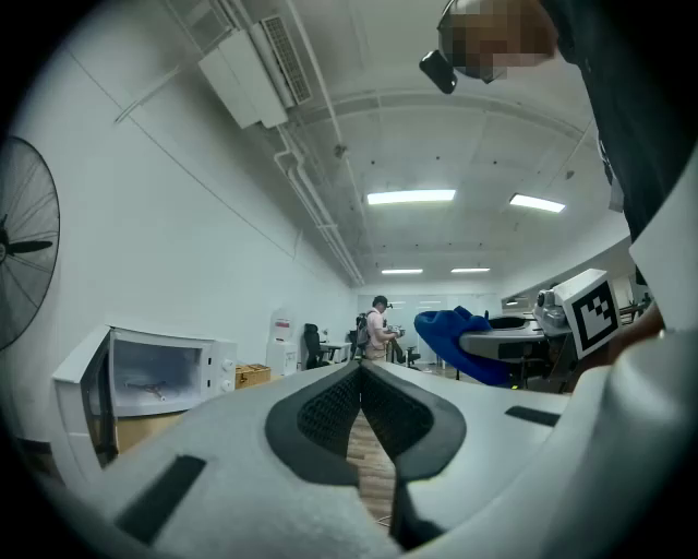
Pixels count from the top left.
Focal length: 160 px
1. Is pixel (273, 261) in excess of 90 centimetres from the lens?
Yes
